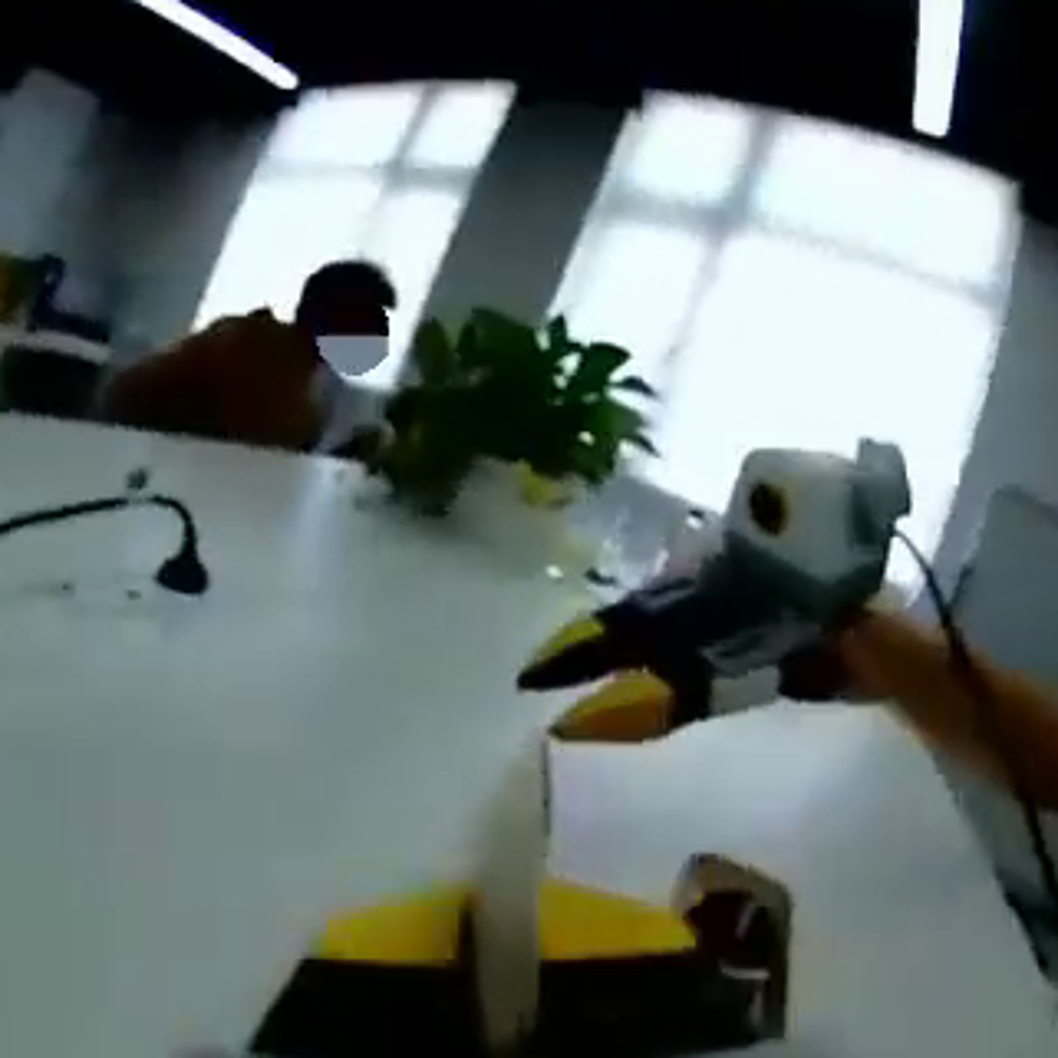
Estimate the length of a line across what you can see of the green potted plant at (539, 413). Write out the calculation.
Actual size: about 39.9 cm
Opposite edges: (387, 413), (644, 413)
Apparent size = 644 - 387 = 257 px
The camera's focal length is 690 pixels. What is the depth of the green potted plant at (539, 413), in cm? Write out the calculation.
Distance = focal length * actual size / apparent size = 690 * 39.9 / 257 = 107.1 cm
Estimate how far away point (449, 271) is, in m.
2.882
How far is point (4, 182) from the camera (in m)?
2.964
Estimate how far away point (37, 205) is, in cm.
325.0
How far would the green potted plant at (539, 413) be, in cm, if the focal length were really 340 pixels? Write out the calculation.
Distance = focal length * actual size / apparent size = 340 * 39.9 / 257 = 52.8 cm
